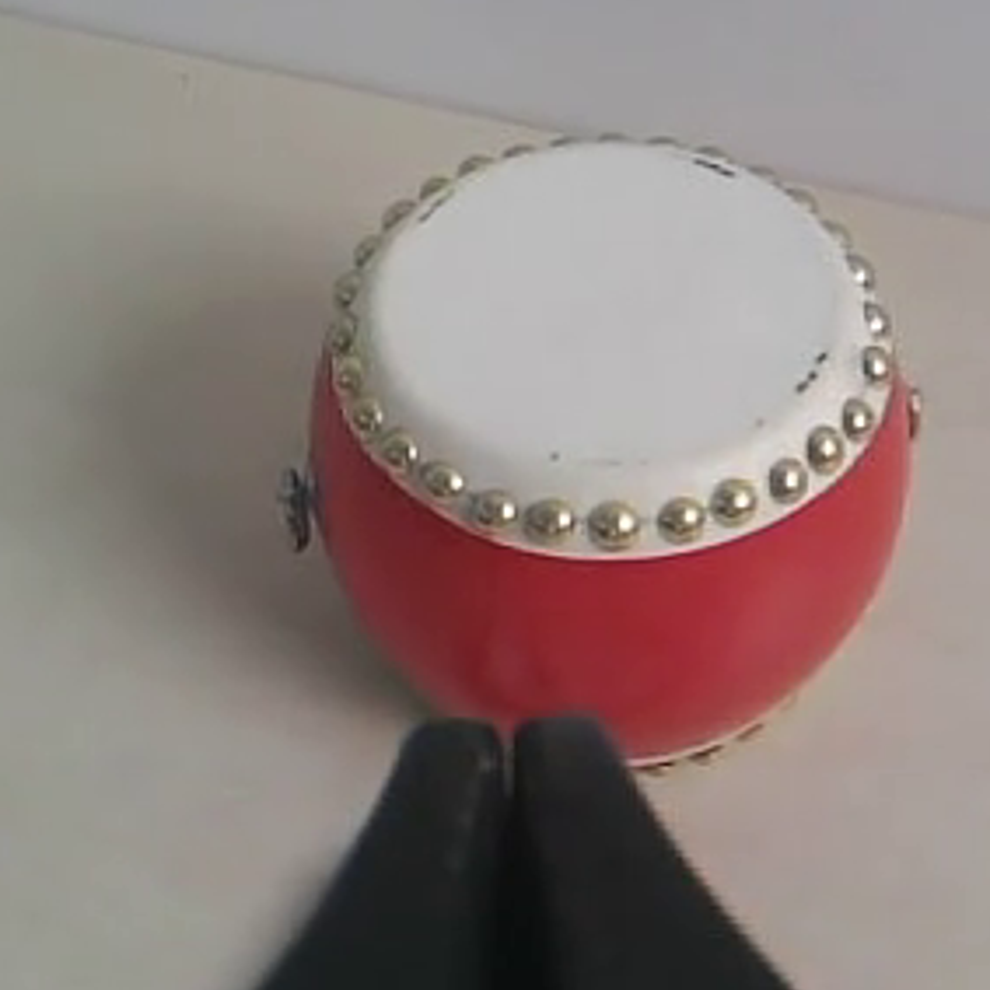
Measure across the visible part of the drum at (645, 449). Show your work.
Physical span ≈ 12.9 cm
Edge pixels: (318, 371), (900, 511)
Span in the image = √((900 − 318)² + (511 − 371)²) = 599 px
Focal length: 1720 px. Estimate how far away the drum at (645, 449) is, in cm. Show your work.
Distance = focal length × physical span ÷ span in the image = 1720 × 12.9 ÷ 599 = 37.0 cm
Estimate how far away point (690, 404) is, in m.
0.346
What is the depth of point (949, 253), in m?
0.519
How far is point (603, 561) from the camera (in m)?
0.338
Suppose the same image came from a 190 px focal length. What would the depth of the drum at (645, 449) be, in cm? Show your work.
Distance = focal length × physical span ÷ span in the image = 190 × 12.9 ÷ 599 = 4.1 cm
